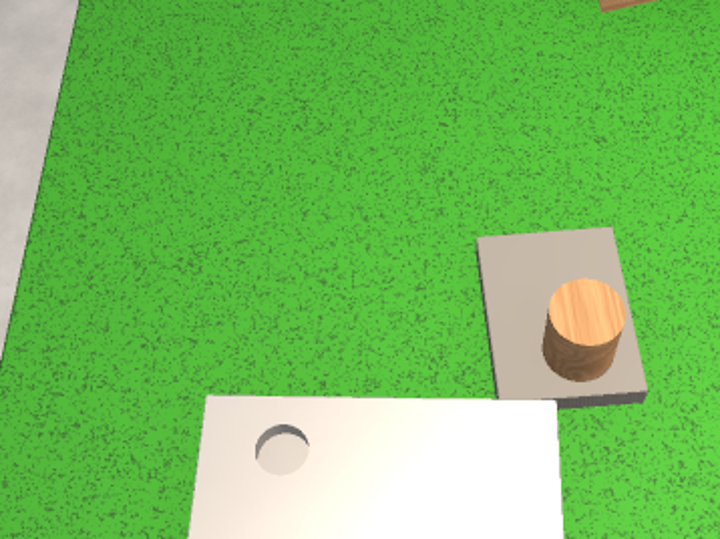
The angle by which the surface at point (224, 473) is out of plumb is 90°.
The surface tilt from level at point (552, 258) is 0°.
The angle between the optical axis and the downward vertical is 31°.
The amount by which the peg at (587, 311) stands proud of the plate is 3.3 centimeters.
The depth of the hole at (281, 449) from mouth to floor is 0.9 centimeters.
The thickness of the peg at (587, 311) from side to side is 3.1 centimeters.
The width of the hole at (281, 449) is 2.1 centimeters.
